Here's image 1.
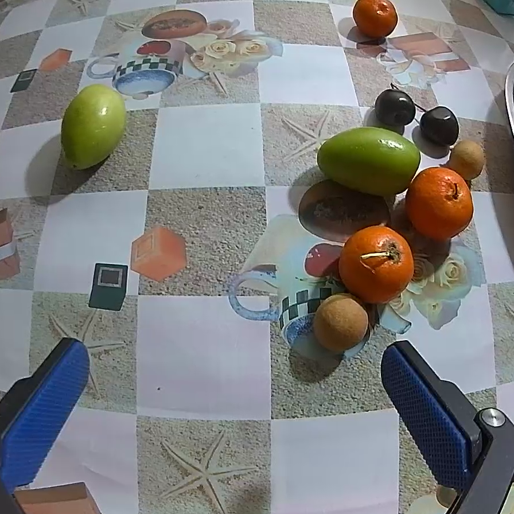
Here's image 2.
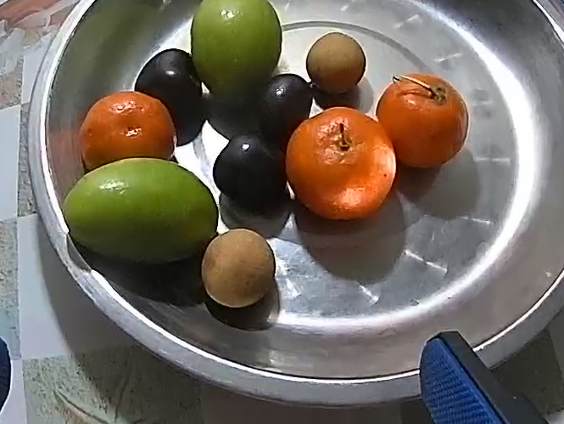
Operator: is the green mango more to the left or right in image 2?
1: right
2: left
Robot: 2
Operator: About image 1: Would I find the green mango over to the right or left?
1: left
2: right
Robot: 2
